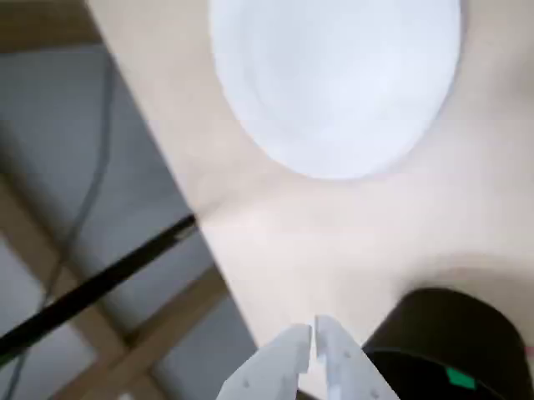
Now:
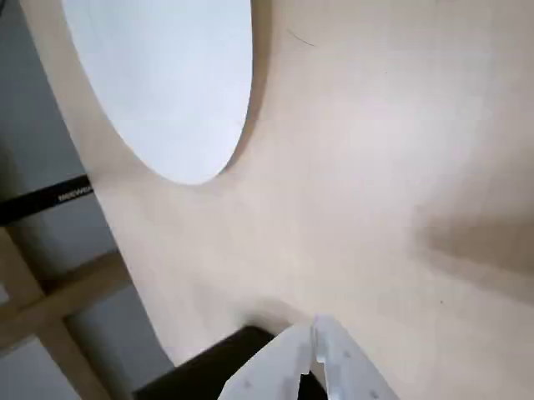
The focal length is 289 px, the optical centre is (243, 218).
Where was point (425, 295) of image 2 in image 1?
out of view
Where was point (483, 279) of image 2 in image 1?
out of view
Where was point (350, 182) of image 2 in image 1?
out of view
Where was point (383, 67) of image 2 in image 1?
out of view
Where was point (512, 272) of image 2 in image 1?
out of view
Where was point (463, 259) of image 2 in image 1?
out of view
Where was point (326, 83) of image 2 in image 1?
out of view
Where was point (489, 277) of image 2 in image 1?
out of view
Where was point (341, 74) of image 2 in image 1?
out of view
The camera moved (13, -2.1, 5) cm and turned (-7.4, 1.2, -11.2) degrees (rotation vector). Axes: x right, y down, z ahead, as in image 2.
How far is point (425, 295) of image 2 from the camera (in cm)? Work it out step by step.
Match in image 1: out of view, so can't triangulate
Depth ≈ 10.4 cm
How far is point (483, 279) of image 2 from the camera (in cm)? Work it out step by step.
Match in image 1: out of view, so can't triangulate
Depth ≈ 8.8 cm
